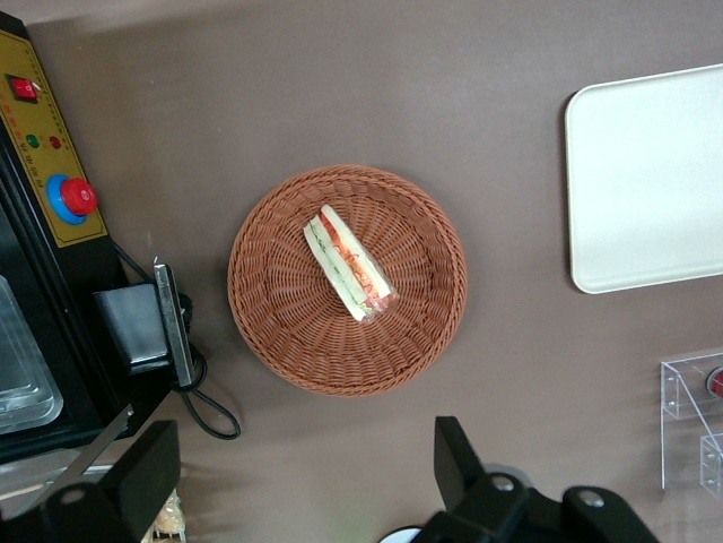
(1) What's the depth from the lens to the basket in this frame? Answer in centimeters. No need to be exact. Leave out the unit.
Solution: 60
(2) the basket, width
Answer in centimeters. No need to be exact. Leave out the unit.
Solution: 29
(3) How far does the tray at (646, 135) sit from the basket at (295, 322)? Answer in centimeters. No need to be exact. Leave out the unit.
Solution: 51
